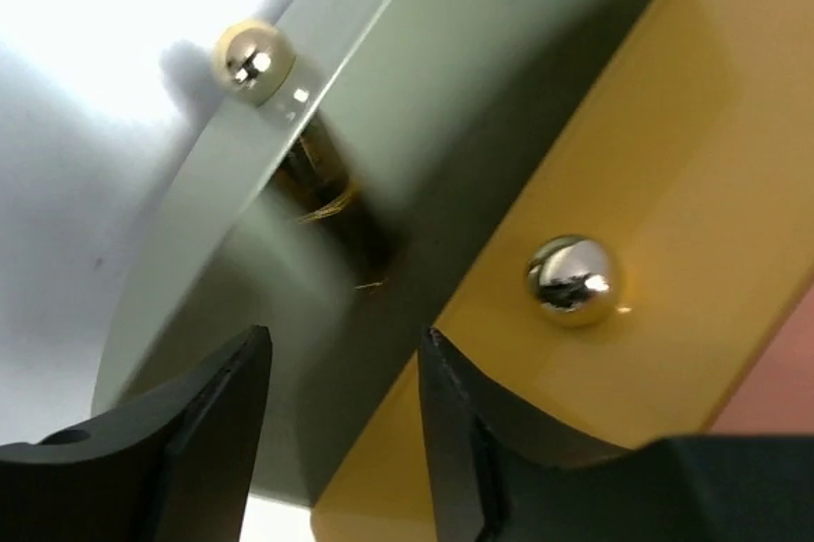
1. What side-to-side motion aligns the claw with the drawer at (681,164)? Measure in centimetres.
right by 8.6 cm
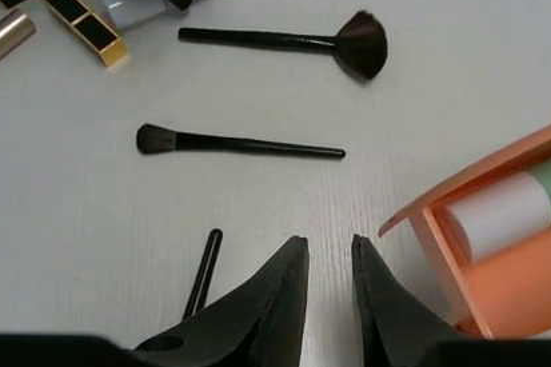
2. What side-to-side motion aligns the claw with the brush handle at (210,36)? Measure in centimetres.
left by 12.2 cm
